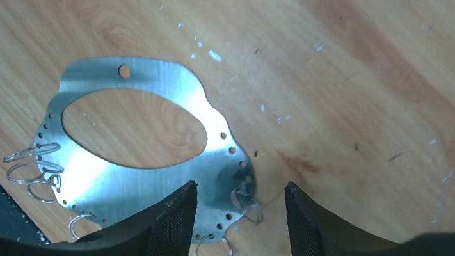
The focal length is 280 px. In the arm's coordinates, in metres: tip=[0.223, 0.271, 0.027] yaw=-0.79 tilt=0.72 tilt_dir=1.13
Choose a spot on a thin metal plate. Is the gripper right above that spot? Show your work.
Thin metal plate: at (107, 190)
Going straight down, the gripper lands at: (246, 182)
Gap right in the picture: about -0.105 m
Gap up in the picture: about -0.017 m
Picture right, in the arm's axes = (cos(yaw), sin(yaw)) = (cos(-0.79), sin(-0.79)) = (0.704, -0.710)
Picture up, in the arm's axes = (-sin(yaw), cos(yaw)) = (0.710, 0.704)
Move = gap right * picture right + gap up * picture up = -0.105 * (0.704, -0.710) + (-0.017) * (0.710, 0.704) = (-0.086, 0.063) m
Target = tip + move = (0.223, 0.271) + (-0.086, 0.063) = (0.137, 0.334) m
Distance to move = sqrt((-0.086)^2 + 0.063^2) = 0.107 m
Lined up (within 0.02 m)? 0.107 >= 0.02, so no
